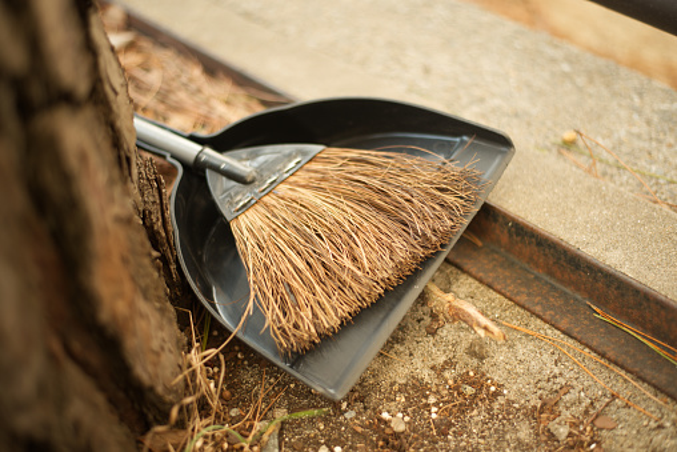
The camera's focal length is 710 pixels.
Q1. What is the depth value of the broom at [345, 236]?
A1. 51.2cm

